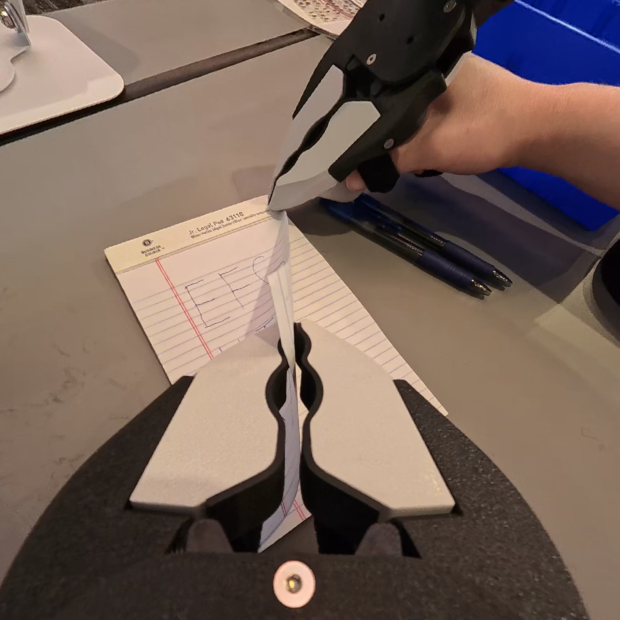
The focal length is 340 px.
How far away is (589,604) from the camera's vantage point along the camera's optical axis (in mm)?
155

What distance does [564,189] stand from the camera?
30.7cm

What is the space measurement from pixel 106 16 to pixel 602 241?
0.538 m

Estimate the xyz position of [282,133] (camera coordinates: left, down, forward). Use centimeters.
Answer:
(2.6, -15.7, 32.6)

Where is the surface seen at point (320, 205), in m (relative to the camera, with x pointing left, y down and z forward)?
(-0.007, -0.081, 0.281)

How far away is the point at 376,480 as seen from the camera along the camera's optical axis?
66 mm

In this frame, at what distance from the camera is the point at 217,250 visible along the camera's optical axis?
0.783 ft

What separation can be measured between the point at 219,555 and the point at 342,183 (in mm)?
242

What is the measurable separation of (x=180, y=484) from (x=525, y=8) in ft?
1.156

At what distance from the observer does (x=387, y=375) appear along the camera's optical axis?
0.318ft

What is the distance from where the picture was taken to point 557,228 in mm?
306

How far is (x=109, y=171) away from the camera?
269mm

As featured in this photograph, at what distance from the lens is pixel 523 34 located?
0.885 feet

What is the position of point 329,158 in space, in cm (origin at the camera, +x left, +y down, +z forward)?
(-1.1, -9.1, 22.1)

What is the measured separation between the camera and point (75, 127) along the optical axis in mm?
291
